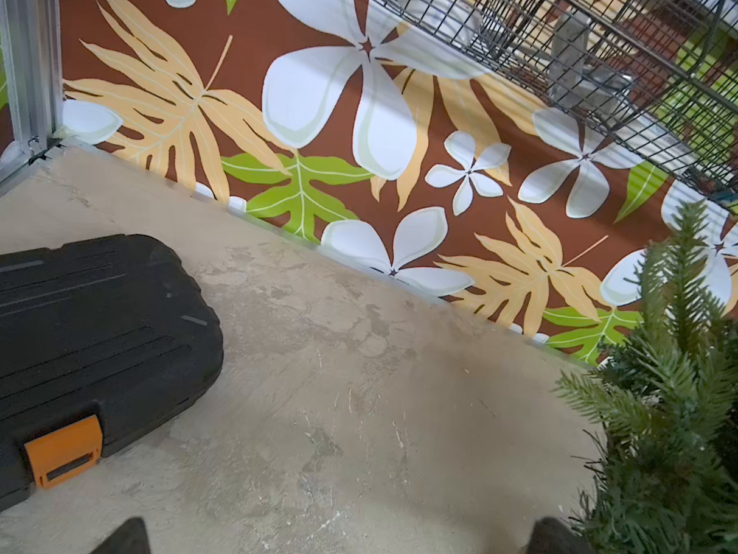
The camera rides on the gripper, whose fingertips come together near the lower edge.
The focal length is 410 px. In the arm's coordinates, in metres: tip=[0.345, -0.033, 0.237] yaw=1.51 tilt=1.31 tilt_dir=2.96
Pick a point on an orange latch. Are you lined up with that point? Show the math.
Orange latch: pixel (66, 451)
Going straight down, the gripper lands: below the image
Error right in the image ~ -0.098 m
Error up in the image ~ 0.087 m
Image right, in the arm's axes = (cos(yaw), sin(yaw)) = (cos(1.51), sin(1.51)) = (0.061, 0.998)
Image up, in the arm's axes = (-sin(yaw), cos(yaw)) = (-0.998, 0.061)
Move = error right * image right + error up * image up = -0.098 * (0.061, 0.998) + 0.087 * (-0.998, 0.061) = (-0.093, -0.092) m
Target = tip + move = (0.345, -0.033) + (-0.093, -0.092) = (0.252, -0.125) m
Length of the move = sqrt((-0.093)**2 + (-0.092)**2) = 0.131 m
Lined up (within 0.02 m)? 0.131 >= 0.02, so no
